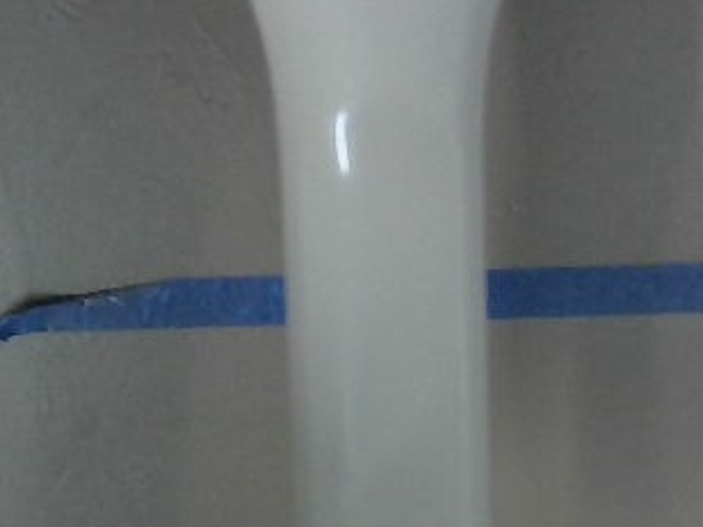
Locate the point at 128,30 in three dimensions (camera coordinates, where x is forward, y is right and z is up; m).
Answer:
(0.170, -0.035, 0.037)

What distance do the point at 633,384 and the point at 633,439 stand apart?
12mm

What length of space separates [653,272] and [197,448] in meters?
0.091

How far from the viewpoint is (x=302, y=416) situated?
0.393ft

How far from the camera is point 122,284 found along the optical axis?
187 millimetres

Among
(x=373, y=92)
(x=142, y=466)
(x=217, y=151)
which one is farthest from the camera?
(x=142, y=466)

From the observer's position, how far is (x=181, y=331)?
0.191m

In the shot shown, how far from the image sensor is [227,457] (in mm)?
203

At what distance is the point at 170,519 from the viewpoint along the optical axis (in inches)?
8.18

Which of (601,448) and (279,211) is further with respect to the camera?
(601,448)

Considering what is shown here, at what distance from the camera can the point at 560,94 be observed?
0.582ft

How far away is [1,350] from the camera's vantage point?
19.1 cm

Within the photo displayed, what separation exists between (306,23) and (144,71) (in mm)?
66

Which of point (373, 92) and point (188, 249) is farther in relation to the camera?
point (188, 249)

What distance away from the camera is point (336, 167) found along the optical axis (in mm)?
115

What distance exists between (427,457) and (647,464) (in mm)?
103

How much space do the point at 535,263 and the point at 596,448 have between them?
4.2cm

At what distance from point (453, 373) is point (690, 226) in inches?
3.41

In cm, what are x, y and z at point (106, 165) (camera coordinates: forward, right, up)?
(17.8, -4.1, 1.7)

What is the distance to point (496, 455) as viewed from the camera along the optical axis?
0.205 m

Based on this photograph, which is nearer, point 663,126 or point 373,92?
point 373,92

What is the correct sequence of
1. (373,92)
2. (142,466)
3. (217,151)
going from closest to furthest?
(373,92), (217,151), (142,466)

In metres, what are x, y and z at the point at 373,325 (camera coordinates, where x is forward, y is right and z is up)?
(0.116, 0.002, -0.007)
